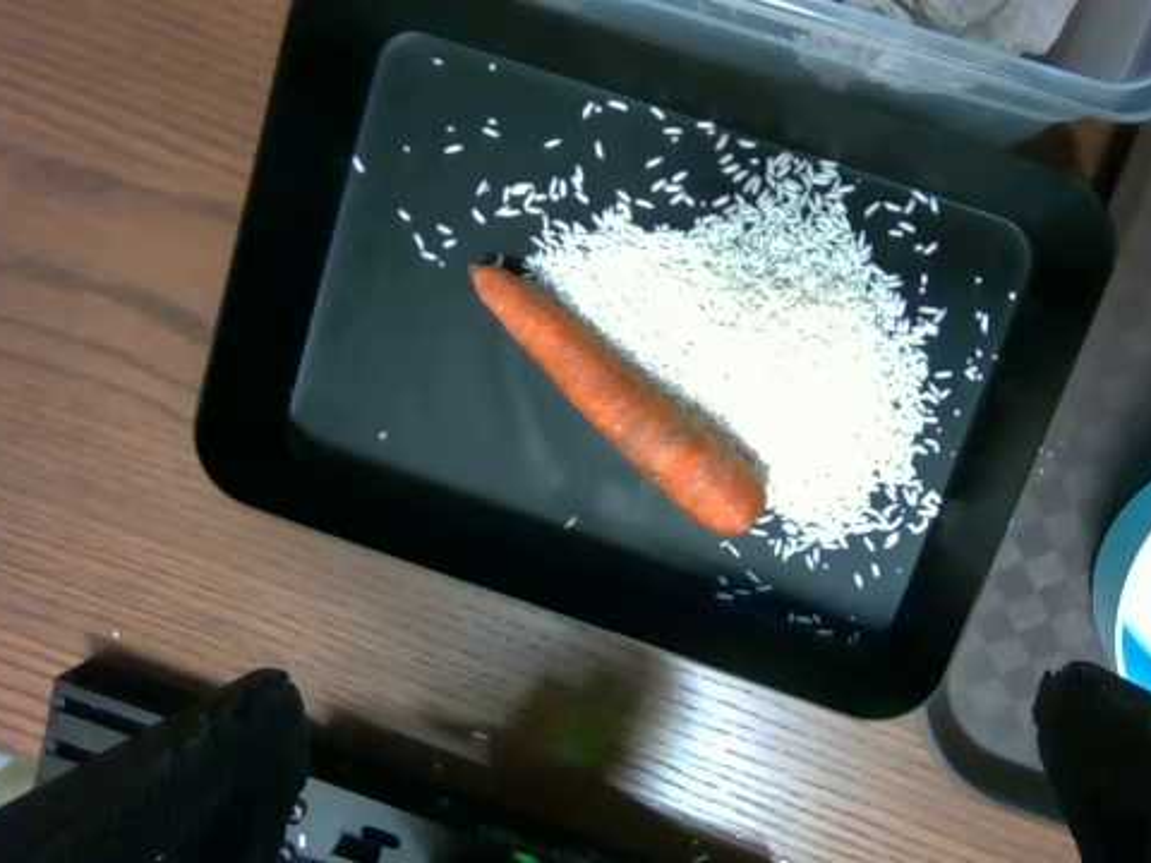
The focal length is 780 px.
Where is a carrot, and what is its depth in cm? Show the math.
Position in the image: (677, 451)
Endpoints: (484, 266), (753, 522)
Span in pixels = √((753 - 484)² + (522 - 266)²) = 371 px
Actual span ≈ 13.1 cm
Depth = focal length · actual span / span in pixels = 780 · 13.1 / 371 = 27.5 cm
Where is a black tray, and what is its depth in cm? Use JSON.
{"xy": [358, 351], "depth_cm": 29.8}
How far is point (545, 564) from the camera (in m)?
0.293
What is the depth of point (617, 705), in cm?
31.0
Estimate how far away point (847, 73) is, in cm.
22.1
